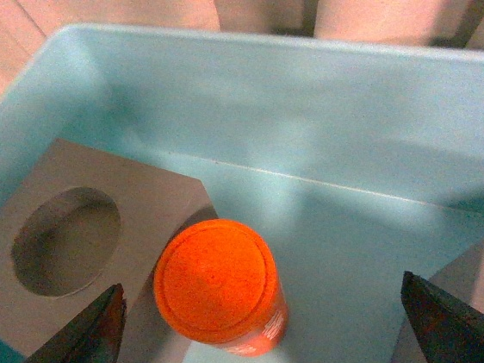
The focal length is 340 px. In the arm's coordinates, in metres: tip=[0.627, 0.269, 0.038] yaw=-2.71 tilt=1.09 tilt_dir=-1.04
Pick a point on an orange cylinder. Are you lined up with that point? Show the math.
Orange cylinder: pixel (219, 289)
Spot straight below the gripper: (254, 309)
Gap right in the image ~ -0.013 m
Gap up in the image ~ 0.008 m
Image right, in the arm's axes = (cos(yaw), sin(yaw)) = (cos(-2.71), sin(-2.71)) = (-0.908, -0.418)
Image up, in the arm's axes = (-sin(yaw), cos(yaw)) = (0.418, -0.908)
Move = gap right * image right + gap up * image up = -0.013 * (-0.908, -0.418) + 0.008 * (0.418, -0.908) = (0.015, -0.002) m
Target = tip + move = (0.627, 0.269) + (0.015, -0.002) = (0.642, 0.267) m
Distance to move = sqrt(0.015**2 + (-0.002)**2) = 0.015 m
Lined up (within 0.02 m)? 0.015 < 0.02, so yes
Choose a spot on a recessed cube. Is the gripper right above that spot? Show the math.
Recessed cube: pixel (65, 250)
Spot straight below the gripper: (254, 309)
Gap right in the image ~ -0.086 m
Gap up in the image ~ 0.033 m
Image right, in the arm's axes = (cos(yaw), sin(yaw)) = (cos(-2.71), sin(-2.71)) = (-0.908, -0.418)
Image up, in the arm's axes = (-sin(yaw), cos(yaw)) = (0.418, -0.908)
Move = gap right * image right + gap up * image up = -0.086 * (-0.908, -0.418) + 0.033 * (0.418, -0.908) = (0.092, 0.006) m
Target = tip + move = (0.627, 0.269) + (0.092, 0.006) = (0.719, 0.275) m
Distance to move = sqrt(0.092**2 + 0.006**2) = 0.092 m
Lined up (within 0.02 m)? 0.092 >= 0.02, so no
